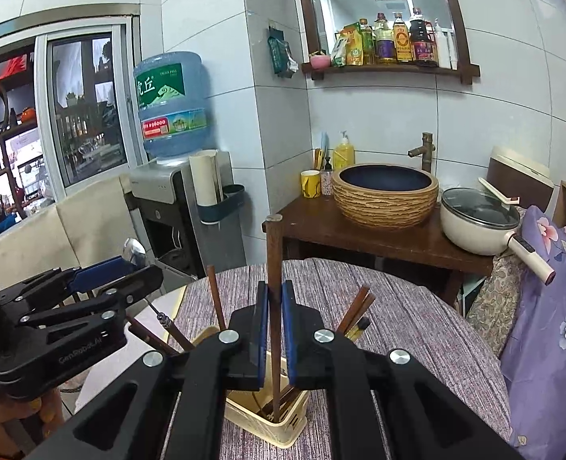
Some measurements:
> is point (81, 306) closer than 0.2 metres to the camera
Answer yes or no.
yes
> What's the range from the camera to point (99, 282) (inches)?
6.1 inches
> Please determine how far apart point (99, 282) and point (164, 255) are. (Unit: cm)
95.3 centimetres
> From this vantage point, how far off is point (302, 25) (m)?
0.840 metres
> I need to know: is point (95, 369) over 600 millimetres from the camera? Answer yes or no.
no
